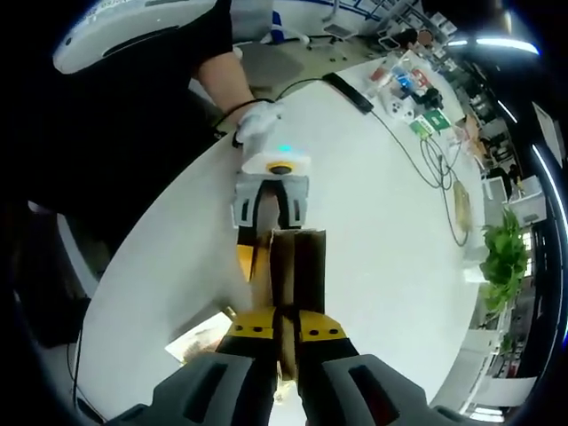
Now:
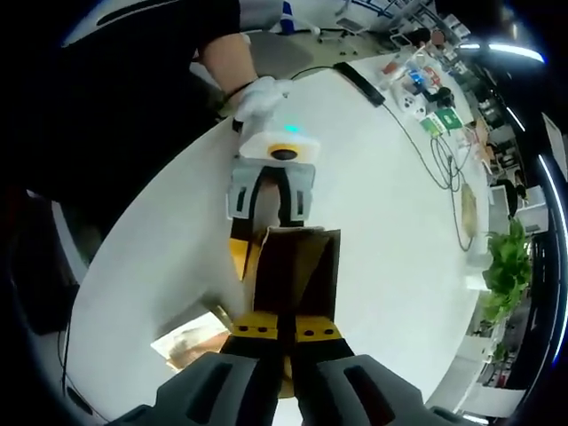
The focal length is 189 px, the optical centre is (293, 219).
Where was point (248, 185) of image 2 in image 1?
[251, 197]
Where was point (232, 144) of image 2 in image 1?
[234, 158]
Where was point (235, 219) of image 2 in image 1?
[241, 227]
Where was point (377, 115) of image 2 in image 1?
[366, 122]
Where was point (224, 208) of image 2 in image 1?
[230, 217]
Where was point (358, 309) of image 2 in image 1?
[358, 305]
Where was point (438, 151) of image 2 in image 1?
[428, 151]
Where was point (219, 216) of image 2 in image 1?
[226, 224]
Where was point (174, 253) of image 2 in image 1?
[185, 260]
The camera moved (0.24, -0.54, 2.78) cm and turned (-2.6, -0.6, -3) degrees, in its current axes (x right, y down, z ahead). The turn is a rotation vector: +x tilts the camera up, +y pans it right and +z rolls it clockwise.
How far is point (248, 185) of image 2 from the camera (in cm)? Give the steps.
Same point in image 1: (251, 197)
Lens distortion: small
Without the rotation = (251, 197) rotated by (2.6, 0.6, 3) degrees = (254, 186)
Disparity in x = 254 - 248 = 6 px, too small to triangulate
Depth ≈ 19.2 cm
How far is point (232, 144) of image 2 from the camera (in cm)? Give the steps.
Same point in image 1: (234, 158)
Lens distortion: too large to triangulate
Depth ≈ 25.6 cm
